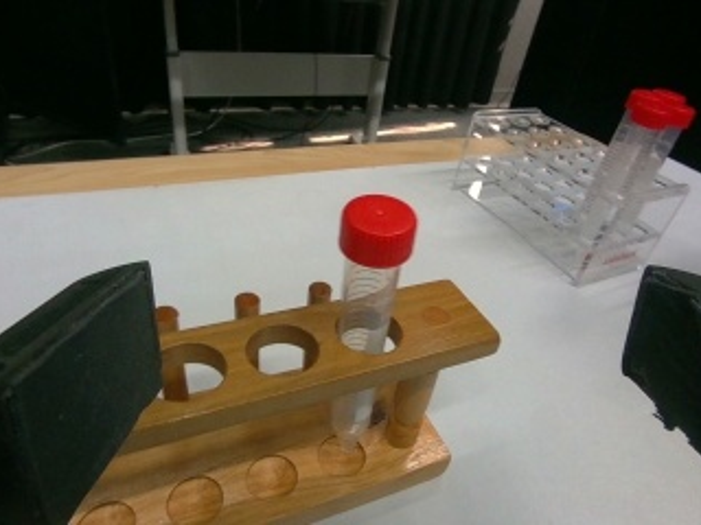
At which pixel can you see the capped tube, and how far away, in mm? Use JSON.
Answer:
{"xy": [371, 300], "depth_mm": 139}

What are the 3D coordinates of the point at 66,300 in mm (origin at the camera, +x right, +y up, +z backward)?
(-41, -6, -68)

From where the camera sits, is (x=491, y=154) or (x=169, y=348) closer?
(x=169, y=348)

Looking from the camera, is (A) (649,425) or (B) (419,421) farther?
(A) (649,425)

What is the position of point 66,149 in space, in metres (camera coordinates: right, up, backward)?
(-1.031, 0.410, -1.711)

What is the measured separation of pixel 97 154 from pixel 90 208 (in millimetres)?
1591

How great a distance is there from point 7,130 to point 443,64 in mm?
1915

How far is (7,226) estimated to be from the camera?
317mm

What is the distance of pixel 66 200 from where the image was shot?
352 mm

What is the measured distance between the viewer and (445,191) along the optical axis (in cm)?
44.4

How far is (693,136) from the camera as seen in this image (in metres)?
1.101

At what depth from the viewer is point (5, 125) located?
1651 millimetres

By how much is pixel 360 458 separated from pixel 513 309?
0.165 meters

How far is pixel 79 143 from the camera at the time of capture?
1.763 meters

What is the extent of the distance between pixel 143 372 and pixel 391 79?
2.442 meters

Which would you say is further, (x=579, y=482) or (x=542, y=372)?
(x=542, y=372)

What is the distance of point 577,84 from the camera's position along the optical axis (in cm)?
138.6

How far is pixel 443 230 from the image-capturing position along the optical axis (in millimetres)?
386
